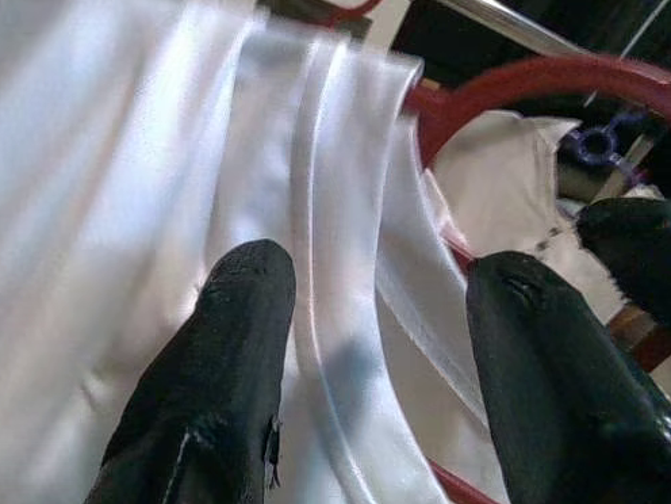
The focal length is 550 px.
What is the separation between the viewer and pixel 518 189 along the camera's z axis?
67.2 centimetres

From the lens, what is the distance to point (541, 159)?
0.661 metres

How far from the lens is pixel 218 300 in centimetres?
7.7

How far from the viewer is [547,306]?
0.077m

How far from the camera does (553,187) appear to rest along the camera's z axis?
0.666 metres

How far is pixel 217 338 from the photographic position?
0.227ft

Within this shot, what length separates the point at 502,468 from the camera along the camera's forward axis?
0.083 meters

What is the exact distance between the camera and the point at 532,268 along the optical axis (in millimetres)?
90
